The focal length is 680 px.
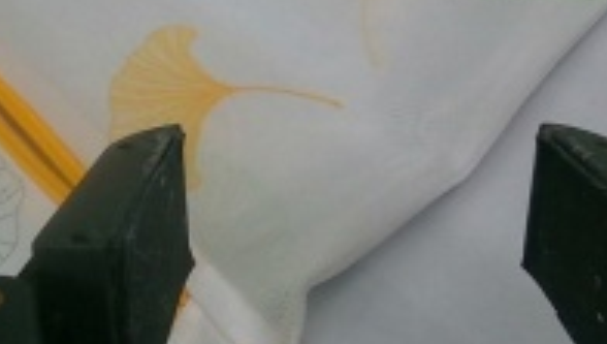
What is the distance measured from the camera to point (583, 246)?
8.8 cm

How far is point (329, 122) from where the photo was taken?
187 millimetres

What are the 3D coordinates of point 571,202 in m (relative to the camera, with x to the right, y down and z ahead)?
(0.036, 0.004, 0.090)

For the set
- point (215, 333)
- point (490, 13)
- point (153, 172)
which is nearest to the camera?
point (153, 172)

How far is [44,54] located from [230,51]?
62 mm

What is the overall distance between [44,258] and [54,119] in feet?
0.464

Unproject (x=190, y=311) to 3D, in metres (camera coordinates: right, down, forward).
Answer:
(-0.028, 0.034, 0.166)

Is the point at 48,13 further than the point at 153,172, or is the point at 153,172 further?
the point at 48,13

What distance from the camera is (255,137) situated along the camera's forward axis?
0.616 ft

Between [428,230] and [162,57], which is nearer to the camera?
[428,230]

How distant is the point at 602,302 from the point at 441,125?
10.2 centimetres

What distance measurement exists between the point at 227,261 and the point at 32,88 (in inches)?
3.54

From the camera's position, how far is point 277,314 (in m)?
0.163

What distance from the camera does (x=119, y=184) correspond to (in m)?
0.085

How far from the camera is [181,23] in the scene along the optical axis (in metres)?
0.215

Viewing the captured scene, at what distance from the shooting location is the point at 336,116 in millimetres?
188

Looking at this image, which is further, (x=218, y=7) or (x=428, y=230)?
(x=218, y=7)

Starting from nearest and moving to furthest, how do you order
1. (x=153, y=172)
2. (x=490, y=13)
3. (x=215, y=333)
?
1. (x=153, y=172)
2. (x=215, y=333)
3. (x=490, y=13)

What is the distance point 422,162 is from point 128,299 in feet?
0.379

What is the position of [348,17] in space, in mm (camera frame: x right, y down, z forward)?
(14, -48, 205)

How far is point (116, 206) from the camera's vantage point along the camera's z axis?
0.079 m

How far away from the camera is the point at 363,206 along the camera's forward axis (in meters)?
0.173

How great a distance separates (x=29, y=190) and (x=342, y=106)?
0.300 feet
